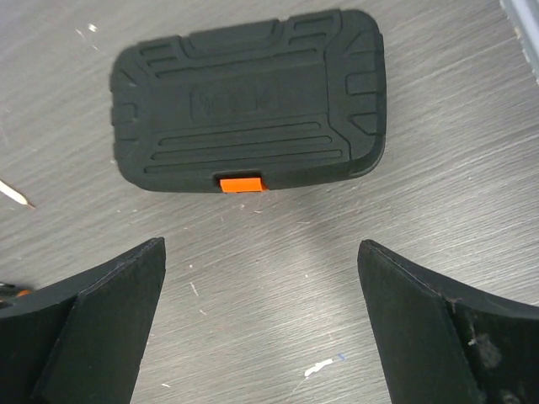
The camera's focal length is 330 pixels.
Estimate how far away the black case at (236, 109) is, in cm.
29.1
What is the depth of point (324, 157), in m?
0.27
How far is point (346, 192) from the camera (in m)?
0.33
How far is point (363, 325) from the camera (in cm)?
32.1
